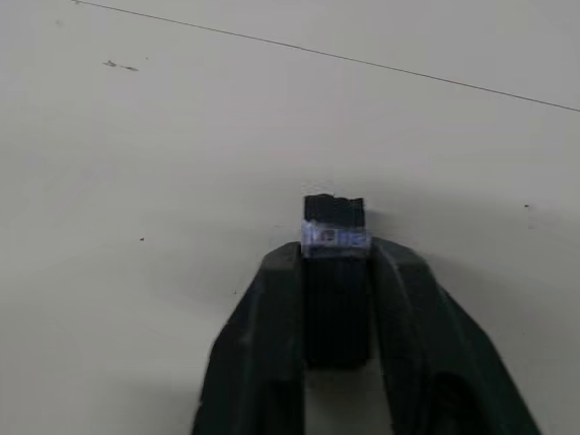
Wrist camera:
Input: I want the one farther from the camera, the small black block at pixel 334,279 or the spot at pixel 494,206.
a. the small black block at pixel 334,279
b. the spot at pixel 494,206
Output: b. the spot at pixel 494,206
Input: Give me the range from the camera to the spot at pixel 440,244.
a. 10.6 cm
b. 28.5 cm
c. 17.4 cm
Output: a. 10.6 cm
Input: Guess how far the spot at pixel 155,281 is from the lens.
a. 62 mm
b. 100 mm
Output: b. 100 mm
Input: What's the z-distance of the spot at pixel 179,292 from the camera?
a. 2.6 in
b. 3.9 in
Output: b. 3.9 in
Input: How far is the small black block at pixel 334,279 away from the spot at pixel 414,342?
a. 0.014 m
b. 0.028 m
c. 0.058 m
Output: b. 0.028 m
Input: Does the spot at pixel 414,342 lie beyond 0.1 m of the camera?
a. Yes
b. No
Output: b. No
